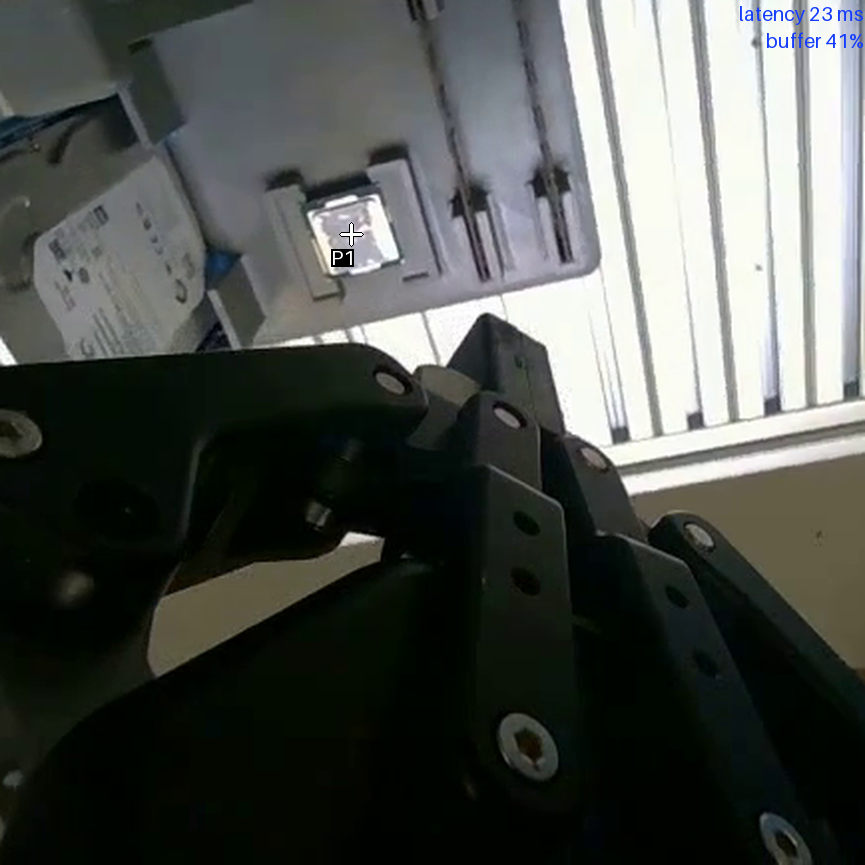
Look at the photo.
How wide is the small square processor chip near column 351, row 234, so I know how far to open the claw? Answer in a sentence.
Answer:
My estimate is 3.4 cm.
